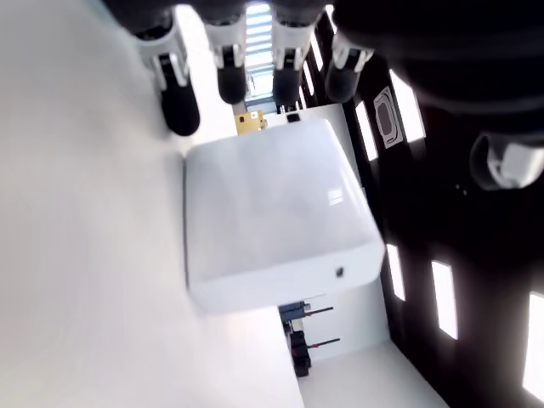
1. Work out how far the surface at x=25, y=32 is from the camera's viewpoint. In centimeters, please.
Somewhere near 3.9 cm.
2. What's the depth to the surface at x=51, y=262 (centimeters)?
It's about 4.4 cm away.
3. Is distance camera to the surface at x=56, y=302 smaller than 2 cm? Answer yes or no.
no
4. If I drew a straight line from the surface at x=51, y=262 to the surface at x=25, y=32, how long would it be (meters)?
0.038 m
